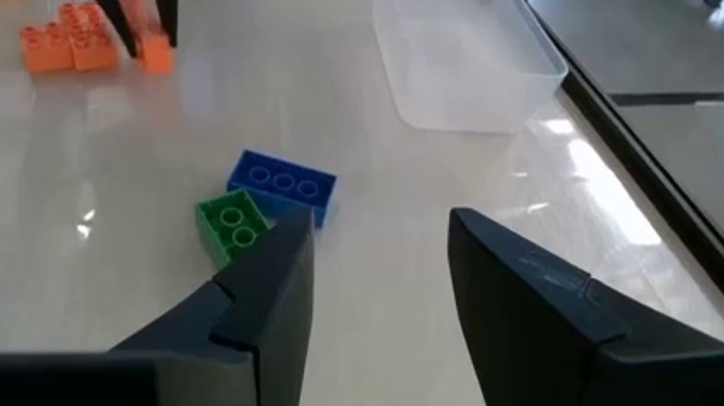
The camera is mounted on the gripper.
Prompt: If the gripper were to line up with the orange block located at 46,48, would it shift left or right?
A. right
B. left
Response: B

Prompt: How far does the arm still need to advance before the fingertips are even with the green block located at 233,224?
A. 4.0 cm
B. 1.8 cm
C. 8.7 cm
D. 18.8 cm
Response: D

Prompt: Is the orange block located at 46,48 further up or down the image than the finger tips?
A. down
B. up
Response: B

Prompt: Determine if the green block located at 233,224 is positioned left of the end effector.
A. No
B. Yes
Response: B

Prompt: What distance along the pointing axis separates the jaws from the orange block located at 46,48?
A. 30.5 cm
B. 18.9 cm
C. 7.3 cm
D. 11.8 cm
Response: A

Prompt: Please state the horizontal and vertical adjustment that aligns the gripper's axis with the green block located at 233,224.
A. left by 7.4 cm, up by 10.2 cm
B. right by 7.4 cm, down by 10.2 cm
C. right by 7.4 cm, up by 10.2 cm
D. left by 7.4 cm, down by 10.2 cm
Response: D

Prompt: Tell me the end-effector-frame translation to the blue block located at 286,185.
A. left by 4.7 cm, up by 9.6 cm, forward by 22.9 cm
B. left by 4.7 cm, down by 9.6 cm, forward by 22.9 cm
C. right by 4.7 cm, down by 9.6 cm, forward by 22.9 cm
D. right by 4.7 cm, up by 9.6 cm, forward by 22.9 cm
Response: B

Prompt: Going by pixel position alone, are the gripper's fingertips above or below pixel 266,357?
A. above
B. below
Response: A

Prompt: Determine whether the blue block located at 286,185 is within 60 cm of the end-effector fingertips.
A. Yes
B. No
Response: A

